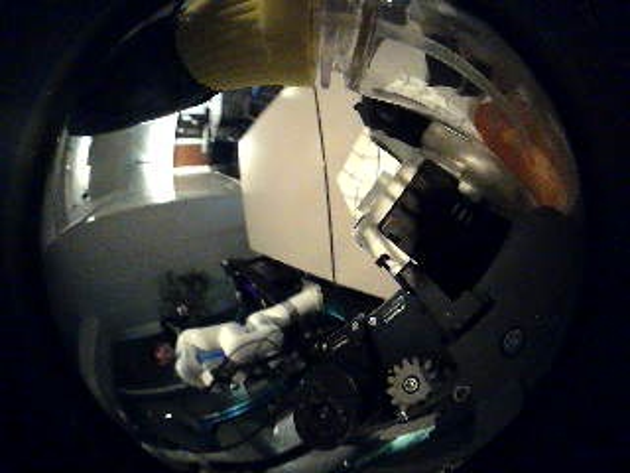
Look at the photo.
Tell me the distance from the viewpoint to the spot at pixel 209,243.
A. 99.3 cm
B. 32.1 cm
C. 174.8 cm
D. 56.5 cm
C
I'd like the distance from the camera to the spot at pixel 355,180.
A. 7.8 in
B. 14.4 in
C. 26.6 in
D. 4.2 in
B
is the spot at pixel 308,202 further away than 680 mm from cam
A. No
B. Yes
A
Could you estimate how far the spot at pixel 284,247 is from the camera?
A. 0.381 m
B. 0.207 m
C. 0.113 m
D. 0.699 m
D
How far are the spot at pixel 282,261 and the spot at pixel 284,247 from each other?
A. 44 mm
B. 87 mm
B
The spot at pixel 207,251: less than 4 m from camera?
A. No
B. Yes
B
